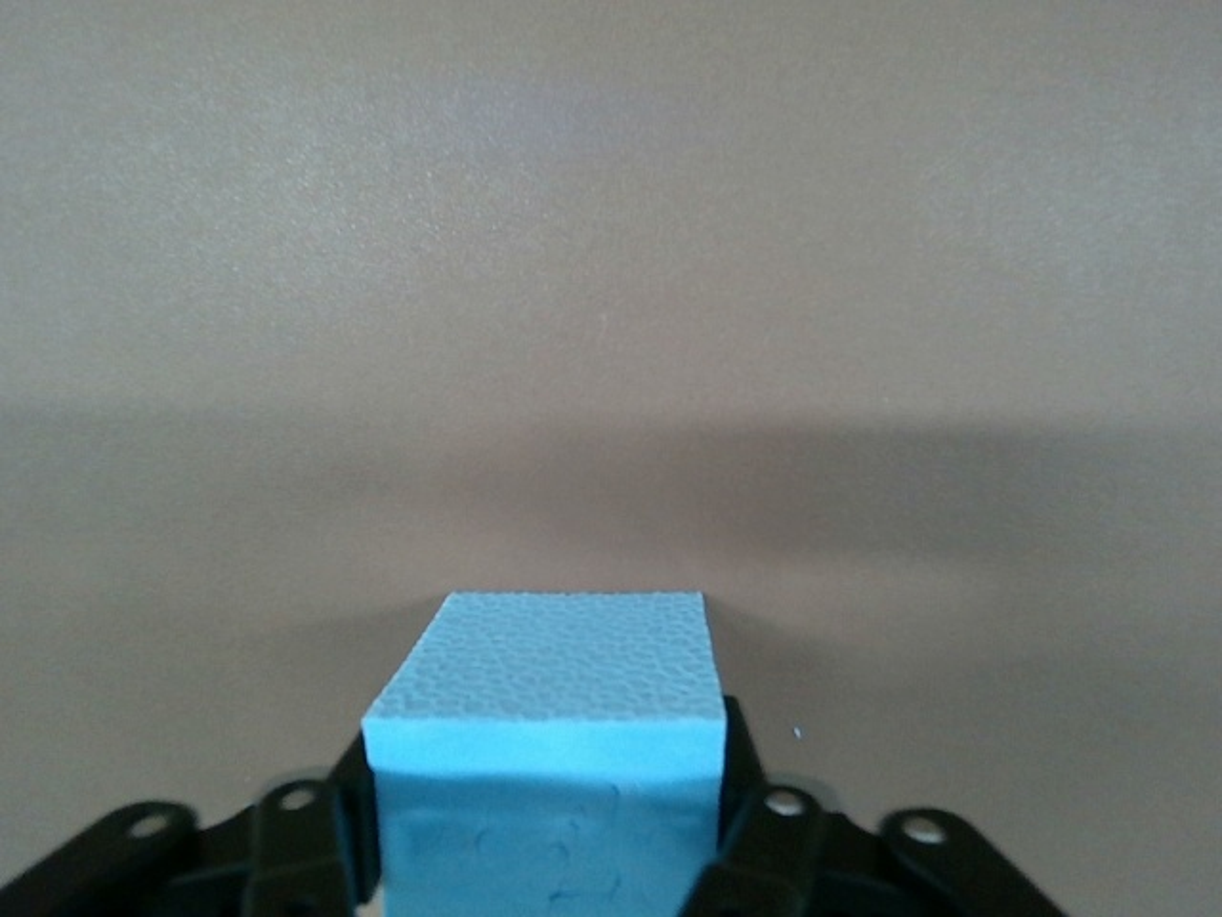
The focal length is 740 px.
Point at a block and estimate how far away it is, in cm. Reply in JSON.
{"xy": [545, 736], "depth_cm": 12.0}
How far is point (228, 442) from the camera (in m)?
0.17
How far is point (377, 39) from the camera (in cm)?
15.6
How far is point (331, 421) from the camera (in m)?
0.17
